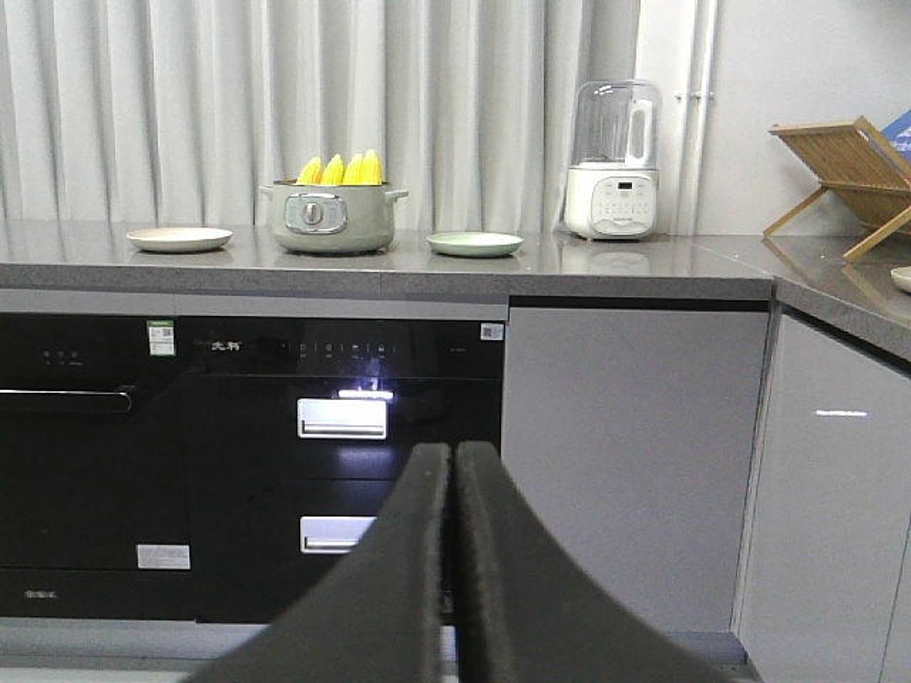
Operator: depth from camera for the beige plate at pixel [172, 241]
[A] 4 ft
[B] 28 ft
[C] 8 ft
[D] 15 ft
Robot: [A]
